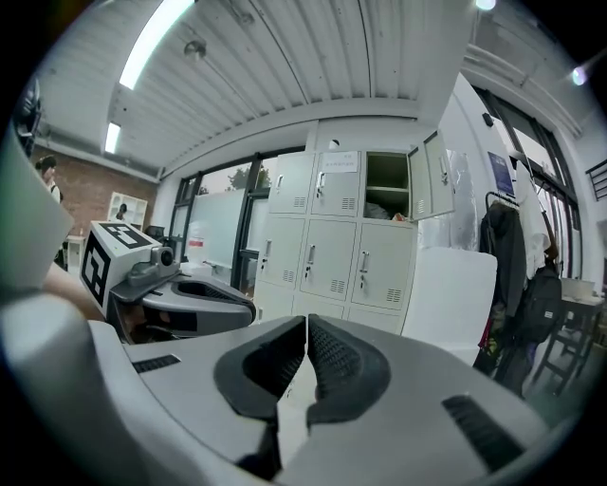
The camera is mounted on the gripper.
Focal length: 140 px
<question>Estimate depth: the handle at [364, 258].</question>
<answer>approx. 68.7 cm</answer>
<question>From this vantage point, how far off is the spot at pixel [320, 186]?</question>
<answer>approx. 80.0 cm</answer>
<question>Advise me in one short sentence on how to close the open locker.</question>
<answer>Push the open door gently back toward its frame, keeping the gripper clear of the hinge side.</answer>
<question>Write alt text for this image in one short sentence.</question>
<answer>Fisheye view past black gripper jaws toward a bank of pale metal lockers, with clothes hanging to the right.</answer>
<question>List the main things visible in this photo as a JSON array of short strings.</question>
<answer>["lockers", "gripper jaws", "second gripper with a camera", "black-and-white marker cube", "hanging clothes", "backpack", "ceiling lights", "windows", "person", "white shelf", "brick wall"]</answer>
